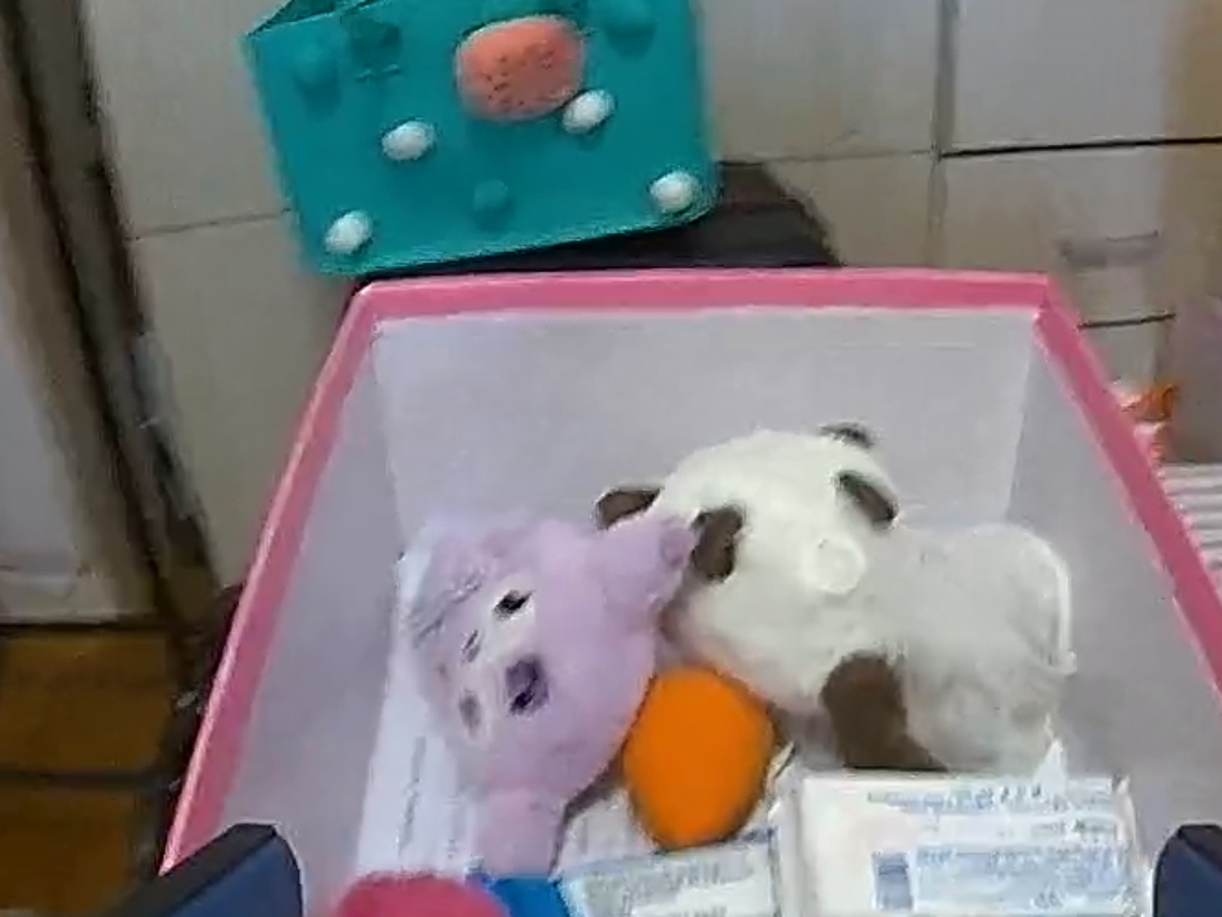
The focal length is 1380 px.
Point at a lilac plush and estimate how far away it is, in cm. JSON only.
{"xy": [535, 623], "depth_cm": 34.1}
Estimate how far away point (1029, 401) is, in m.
0.407
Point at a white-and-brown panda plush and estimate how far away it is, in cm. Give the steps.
Location: (914, 649)
Edges: (663, 484), (1056, 719)
Size in the image = sqrt((1056 - 663)**2 + (719 - 484)**2) = 458 px
True size ~ 12.1 cm
Depth = focal length * true size / size in the image = 1380 * 12.1 / 458 = 36.5 cm
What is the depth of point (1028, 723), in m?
0.355
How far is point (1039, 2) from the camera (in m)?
1.089
